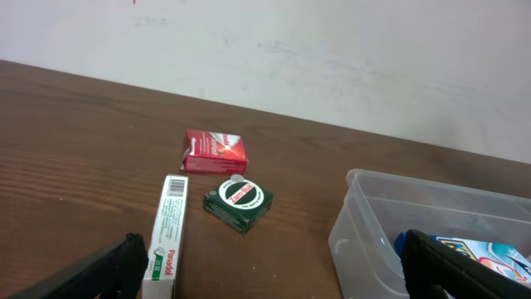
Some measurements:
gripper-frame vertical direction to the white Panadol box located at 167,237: down
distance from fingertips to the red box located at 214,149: 30.3 centimeters
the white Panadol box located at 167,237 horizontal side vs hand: left
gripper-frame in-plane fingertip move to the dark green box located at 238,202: 3.4 centimeters left; 12.3 centimeters down
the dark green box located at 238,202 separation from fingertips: 22.8 centimeters
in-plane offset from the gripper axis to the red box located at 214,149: 7.6 centimeters left; 9.7 centimeters down
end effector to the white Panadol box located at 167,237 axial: 10.0 centimeters
